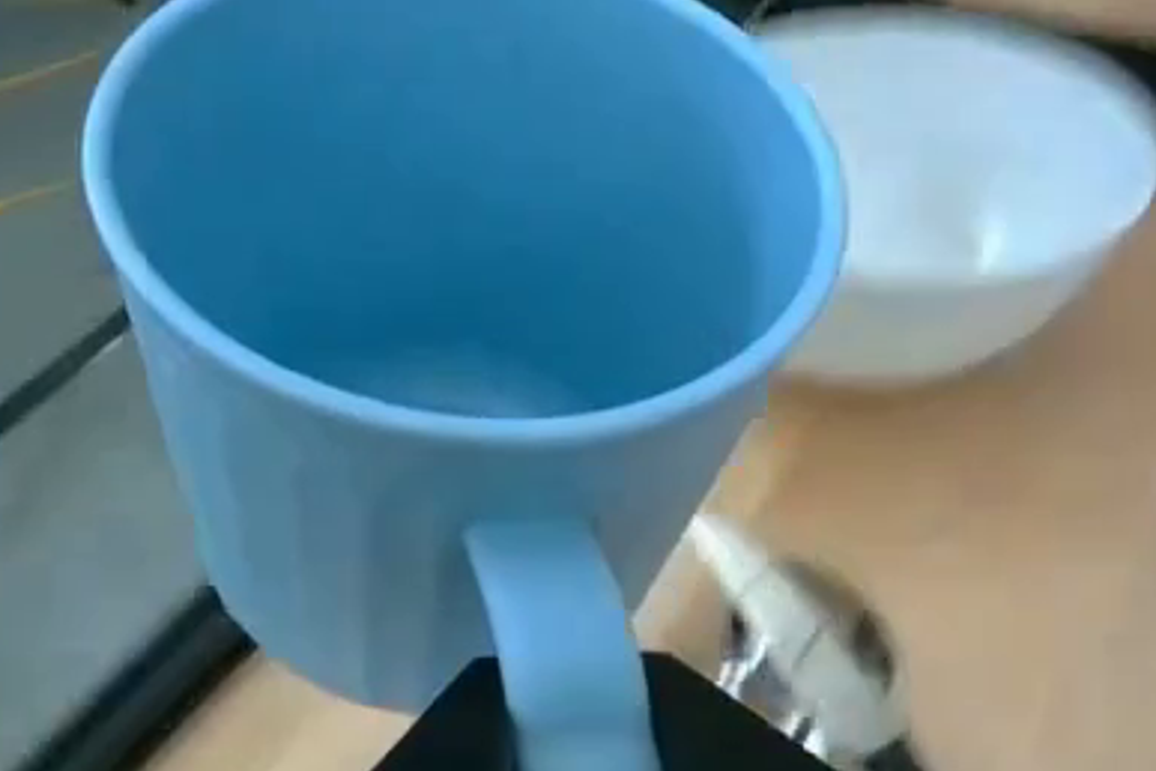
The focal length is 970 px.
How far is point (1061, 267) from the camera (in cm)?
26.8
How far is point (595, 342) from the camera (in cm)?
16.6
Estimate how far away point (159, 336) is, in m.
0.098
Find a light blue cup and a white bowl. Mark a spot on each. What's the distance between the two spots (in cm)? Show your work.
Light blue cup: pixel (470, 213), depth ≈ 16.0 cm
White bowl: pixel (1002, 135), depth ≈ 32.0 cm
Gap across the image ≈ 19.9 cm
Depth gap = 32.0 - 16.0 = 16.0 cm
Straight-line distance = √(gap across the image² + depth gap²) = √(19.9² + 16.0²) = 25.5 cm
